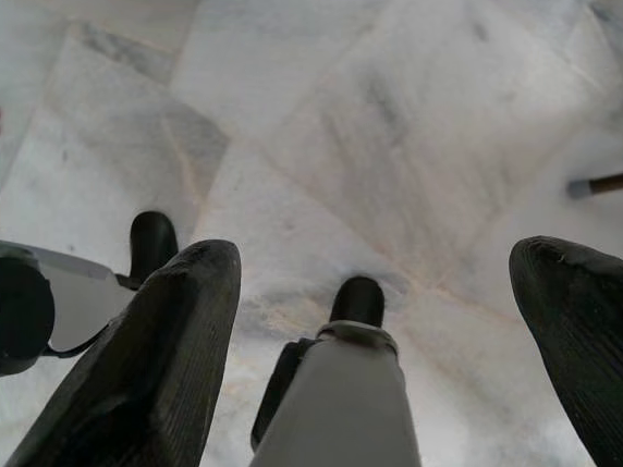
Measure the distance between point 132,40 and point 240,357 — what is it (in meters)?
0.521

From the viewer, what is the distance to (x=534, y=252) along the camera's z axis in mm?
92

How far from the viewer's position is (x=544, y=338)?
0.289 ft

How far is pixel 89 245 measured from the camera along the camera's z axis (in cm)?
69.3

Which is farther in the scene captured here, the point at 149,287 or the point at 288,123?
the point at 288,123

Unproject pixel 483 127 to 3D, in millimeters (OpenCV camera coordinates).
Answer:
(243, -150, 617)

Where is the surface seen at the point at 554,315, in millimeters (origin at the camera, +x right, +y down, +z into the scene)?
(46, 16, 83)

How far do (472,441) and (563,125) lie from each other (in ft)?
1.539

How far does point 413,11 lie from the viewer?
621 millimetres

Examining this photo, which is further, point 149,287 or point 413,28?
point 413,28

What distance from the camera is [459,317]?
63.0 centimetres

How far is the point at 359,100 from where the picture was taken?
0.636 metres

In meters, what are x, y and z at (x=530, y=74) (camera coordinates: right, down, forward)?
(0.309, -0.225, 0.608)

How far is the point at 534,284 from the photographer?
0.294 feet

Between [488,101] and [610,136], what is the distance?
174 mm

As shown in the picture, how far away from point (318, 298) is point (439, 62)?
1.266ft

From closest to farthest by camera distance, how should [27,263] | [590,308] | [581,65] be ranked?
[590,308]
[27,263]
[581,65]

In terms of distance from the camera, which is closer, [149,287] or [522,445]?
[149,287]

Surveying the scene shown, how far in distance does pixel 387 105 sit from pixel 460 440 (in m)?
0.498

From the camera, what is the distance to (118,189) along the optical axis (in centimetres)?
68.4

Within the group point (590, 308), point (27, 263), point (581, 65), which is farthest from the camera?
point (581, 65)

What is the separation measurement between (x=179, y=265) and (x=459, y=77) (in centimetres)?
63.0

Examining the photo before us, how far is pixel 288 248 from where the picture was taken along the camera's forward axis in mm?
653
